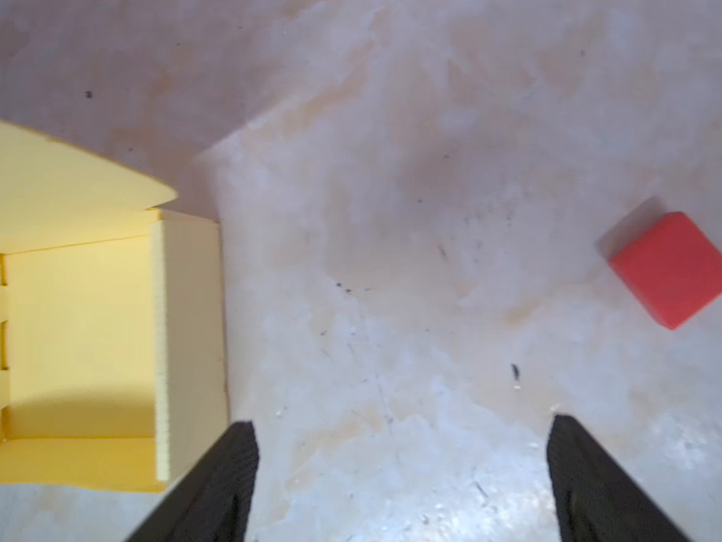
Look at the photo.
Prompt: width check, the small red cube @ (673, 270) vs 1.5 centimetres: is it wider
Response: yes

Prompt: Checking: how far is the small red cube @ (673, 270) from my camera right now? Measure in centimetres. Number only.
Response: 15.5

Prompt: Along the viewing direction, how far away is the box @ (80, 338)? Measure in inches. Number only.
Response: 9.1

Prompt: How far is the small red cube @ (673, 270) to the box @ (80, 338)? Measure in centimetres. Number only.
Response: 29.4

